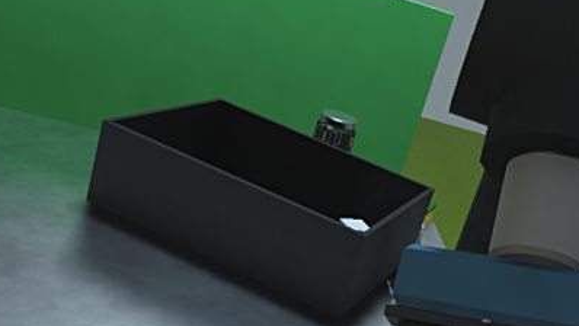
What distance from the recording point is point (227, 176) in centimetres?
112.4

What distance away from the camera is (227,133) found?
4.774ft

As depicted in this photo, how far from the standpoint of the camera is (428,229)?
4.880ft

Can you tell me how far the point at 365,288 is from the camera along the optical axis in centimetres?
115.9

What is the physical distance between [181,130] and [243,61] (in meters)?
0.486

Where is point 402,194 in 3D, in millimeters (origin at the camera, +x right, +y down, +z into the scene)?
(178, 49, 1332)

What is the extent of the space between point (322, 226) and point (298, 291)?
0.098 m

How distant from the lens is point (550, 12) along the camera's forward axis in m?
0.398

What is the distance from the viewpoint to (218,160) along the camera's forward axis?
1.472m

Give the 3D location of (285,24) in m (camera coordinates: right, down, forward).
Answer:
(-0.005, -0.289, 1.799)

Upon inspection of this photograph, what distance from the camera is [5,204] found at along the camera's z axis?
1.156 metres

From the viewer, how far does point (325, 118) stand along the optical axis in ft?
4.758

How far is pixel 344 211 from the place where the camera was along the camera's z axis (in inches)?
54.48

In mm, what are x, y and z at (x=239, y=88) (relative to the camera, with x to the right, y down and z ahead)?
(-104, -158, 1843)

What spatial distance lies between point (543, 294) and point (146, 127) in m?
0.967
